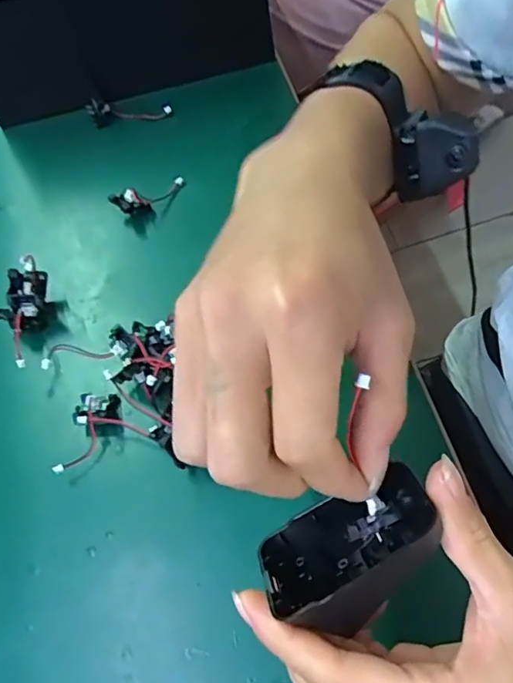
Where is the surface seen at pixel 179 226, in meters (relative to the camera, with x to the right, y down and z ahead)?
(-0.053, -0.080, 0.432)

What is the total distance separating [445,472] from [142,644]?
0.590ft

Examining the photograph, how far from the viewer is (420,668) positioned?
0.174 meters

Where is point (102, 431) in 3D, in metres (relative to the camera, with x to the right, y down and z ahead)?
(-0.088, 0.056, 0.336)

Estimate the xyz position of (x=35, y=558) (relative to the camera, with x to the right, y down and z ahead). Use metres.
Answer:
(-0.118, 0.120, 0.304)

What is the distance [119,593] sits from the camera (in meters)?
0.281

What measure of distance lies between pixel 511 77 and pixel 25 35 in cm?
34.4

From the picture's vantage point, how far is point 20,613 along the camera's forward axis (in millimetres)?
287

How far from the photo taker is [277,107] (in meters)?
0.471

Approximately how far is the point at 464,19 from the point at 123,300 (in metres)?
0.255

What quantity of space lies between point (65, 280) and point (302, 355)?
283 mm

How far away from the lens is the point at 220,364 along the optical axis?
167 mm

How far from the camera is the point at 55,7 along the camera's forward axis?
17.56 inches

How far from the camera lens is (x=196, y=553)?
28.4cm

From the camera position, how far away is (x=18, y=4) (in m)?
0.439

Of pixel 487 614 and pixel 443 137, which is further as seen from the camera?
pixel 443 137

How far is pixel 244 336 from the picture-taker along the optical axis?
0.165 meters

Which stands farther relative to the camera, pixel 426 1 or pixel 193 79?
pixel 193 79

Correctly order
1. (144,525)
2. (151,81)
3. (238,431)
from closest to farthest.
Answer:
(238,431), (144,525), (151,81)

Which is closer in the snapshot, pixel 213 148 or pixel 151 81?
pixel 213 148

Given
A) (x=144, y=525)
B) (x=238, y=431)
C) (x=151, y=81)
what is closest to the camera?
(x=238, y=431)

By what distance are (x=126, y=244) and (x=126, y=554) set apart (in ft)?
0.743

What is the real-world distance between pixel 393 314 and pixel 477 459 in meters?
0.217
